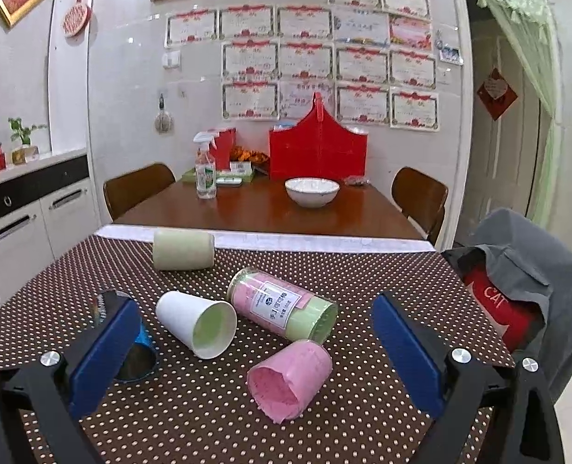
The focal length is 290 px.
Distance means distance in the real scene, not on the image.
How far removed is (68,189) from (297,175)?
3.990 ft

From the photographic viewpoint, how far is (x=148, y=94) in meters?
1.247

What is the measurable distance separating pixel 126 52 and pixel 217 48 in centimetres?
52.9

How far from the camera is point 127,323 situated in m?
0.094

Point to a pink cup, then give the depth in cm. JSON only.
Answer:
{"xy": [289, 379], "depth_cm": 23.5}

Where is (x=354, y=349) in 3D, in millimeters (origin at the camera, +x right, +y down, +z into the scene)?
(90, 151, 341)

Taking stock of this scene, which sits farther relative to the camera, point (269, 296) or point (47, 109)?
point (47, 109)

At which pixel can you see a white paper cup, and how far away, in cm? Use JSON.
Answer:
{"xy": [197, 322], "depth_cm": 28.7}

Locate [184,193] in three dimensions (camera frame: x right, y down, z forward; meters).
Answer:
(-0.359, -0.136, 0.964)

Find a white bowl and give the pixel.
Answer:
(313, 191)

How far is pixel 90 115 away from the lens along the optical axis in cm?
128.0

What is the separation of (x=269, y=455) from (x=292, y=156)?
1.108 m

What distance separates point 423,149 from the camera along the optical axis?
1.330 meters

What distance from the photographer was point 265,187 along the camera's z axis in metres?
1.044

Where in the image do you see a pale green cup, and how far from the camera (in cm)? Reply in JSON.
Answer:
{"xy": [183, 249], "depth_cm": 47.2}

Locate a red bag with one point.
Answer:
[507, 311]

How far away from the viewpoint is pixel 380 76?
1.195m

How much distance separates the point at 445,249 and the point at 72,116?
2.393 m

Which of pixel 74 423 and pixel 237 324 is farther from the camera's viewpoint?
pixel 237 324

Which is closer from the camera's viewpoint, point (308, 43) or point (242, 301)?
point (242, 301)

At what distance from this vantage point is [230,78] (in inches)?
48.05

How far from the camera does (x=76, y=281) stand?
422 mm
